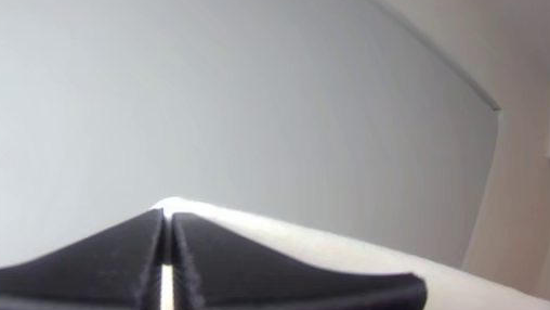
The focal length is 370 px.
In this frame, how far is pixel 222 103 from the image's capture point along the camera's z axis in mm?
811

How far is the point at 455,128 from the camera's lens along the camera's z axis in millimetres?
1134

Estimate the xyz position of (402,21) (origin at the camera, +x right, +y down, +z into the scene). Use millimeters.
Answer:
(404, -380, 1035)

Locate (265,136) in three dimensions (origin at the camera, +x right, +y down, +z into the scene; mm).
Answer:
(-21, -43, 852)

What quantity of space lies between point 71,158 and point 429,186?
978mm

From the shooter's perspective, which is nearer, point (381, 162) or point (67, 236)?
point (67, 236)

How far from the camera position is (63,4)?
66.6cm

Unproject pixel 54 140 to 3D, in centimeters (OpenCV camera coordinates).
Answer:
(-44.3, -2.5, 66.4)

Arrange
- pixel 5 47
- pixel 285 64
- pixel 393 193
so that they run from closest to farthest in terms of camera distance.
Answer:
pixel 5 47
pixel 285 64
pixel 393 193

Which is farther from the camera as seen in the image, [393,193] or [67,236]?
[393,193]

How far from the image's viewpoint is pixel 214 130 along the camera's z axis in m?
0.803

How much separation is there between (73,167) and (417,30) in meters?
1.019

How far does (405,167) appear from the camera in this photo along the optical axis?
3.387 ft

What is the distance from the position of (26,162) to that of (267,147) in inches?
20.89

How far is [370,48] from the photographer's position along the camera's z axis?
98.7 centimetres

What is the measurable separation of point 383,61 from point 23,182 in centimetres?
95.6

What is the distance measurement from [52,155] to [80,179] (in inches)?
3.06

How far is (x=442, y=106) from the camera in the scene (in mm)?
1107

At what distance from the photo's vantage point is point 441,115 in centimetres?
110.4

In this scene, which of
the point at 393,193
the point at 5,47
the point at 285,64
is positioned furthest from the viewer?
the point at 393,193

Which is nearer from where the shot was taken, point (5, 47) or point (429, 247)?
point (5, 47)

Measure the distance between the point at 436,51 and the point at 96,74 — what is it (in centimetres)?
100.6

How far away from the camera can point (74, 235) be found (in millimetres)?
680
